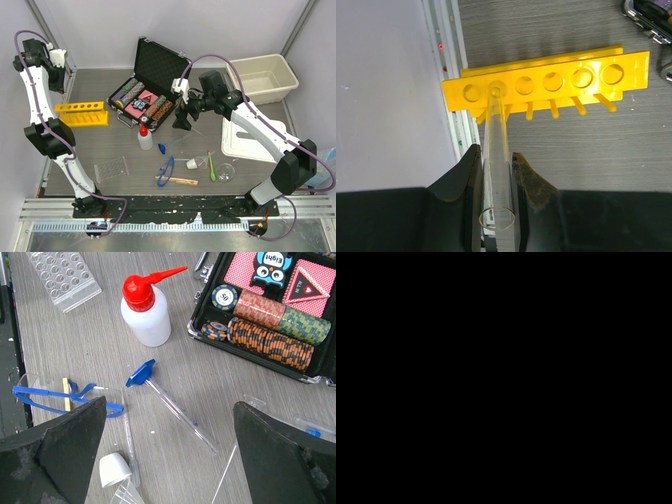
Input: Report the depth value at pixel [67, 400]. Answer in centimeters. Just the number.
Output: 36.7
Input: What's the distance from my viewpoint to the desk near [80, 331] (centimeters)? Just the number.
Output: 39.1
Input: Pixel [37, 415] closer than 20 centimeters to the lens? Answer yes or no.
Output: No
